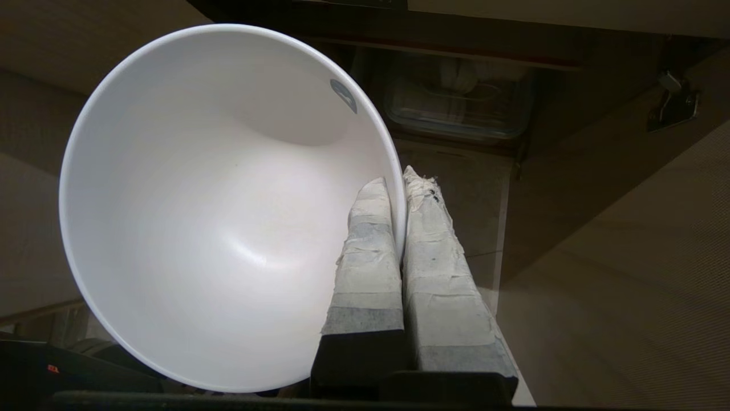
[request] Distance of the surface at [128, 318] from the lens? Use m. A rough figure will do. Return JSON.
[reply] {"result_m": 0.14}
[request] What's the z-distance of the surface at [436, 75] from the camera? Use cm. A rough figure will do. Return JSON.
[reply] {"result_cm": 75}
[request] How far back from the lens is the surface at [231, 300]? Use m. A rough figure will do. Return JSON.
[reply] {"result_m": 0.17}
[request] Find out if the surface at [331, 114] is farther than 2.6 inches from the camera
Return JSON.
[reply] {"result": true}
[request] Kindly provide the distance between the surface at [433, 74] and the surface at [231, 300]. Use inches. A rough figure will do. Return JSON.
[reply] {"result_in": 27}
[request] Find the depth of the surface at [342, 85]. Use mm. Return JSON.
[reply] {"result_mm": 131}
